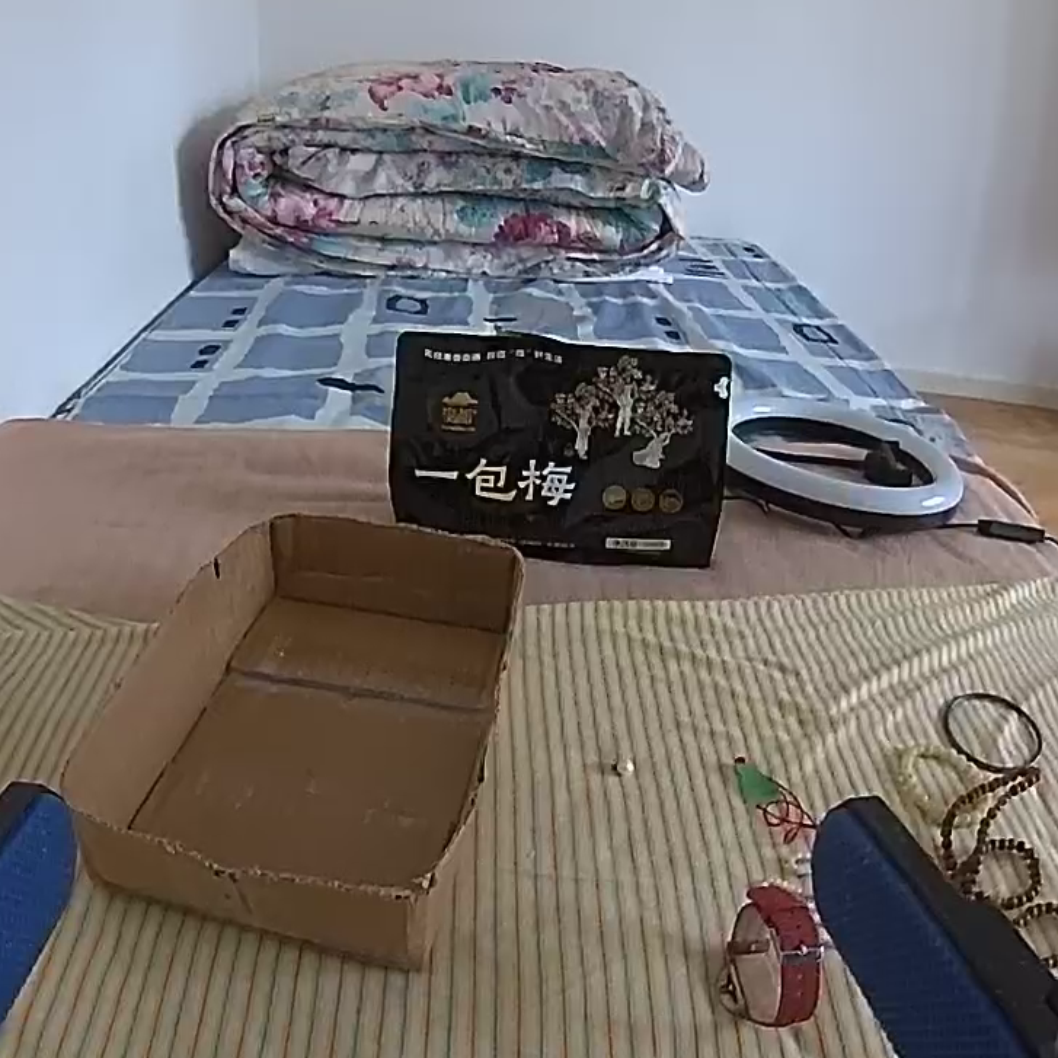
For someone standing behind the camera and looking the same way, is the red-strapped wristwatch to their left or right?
Right.
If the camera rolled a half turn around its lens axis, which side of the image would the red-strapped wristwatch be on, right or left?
Left.
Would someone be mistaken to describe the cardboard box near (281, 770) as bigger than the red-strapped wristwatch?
No.
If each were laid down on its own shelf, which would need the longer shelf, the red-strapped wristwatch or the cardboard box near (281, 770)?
The cardboard box.
